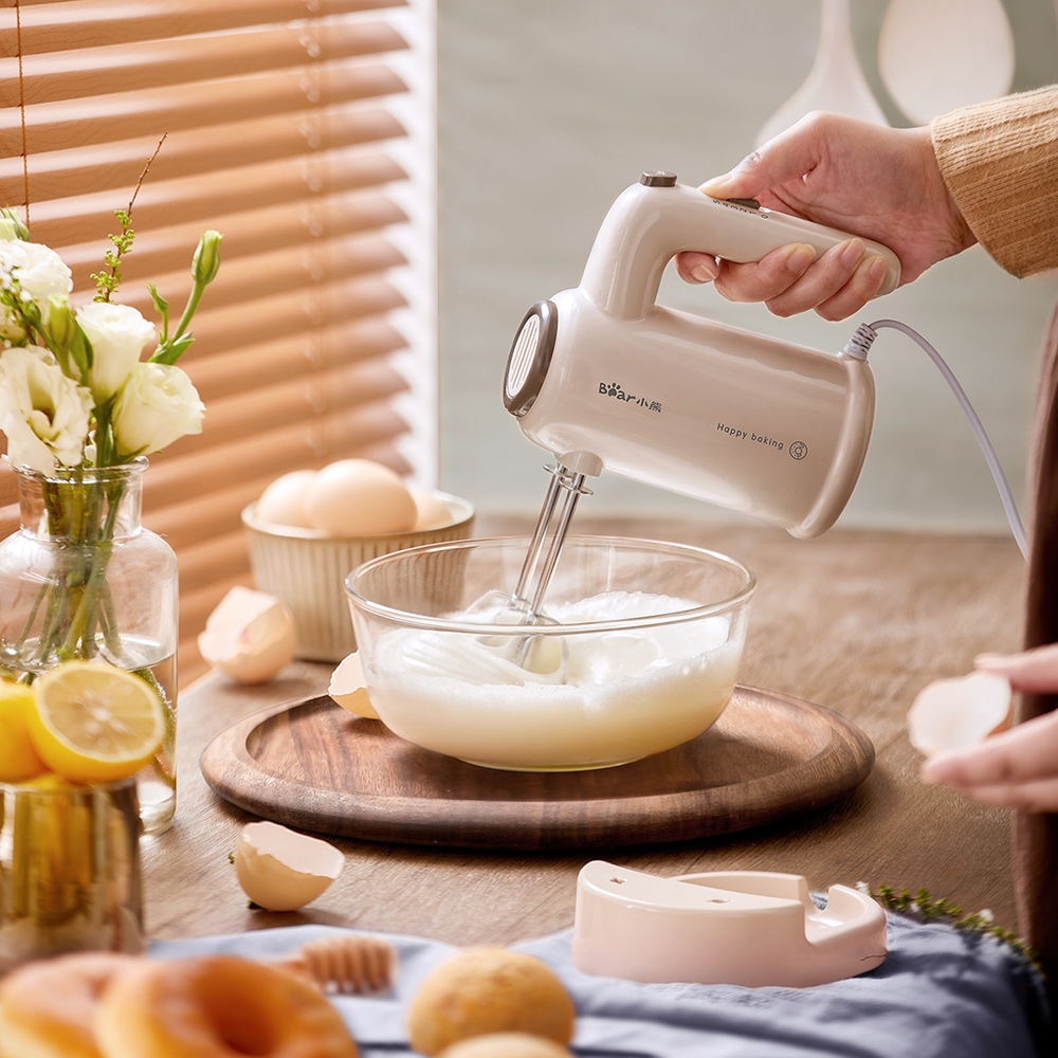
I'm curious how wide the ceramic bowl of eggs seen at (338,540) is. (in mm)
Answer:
I'd estimate 111 millimeters.
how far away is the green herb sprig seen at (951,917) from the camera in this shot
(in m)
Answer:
Estimated at 0.810 meters.
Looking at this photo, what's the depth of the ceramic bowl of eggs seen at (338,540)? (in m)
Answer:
1.109 meters from the camera.
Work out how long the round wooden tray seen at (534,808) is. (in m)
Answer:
Estimated 0.293 meters.
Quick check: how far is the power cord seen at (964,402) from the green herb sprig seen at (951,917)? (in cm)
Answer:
approx 27.0 centimeters
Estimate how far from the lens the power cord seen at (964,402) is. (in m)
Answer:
The power cord seen at (964,402) sits about 0.969 meters away.
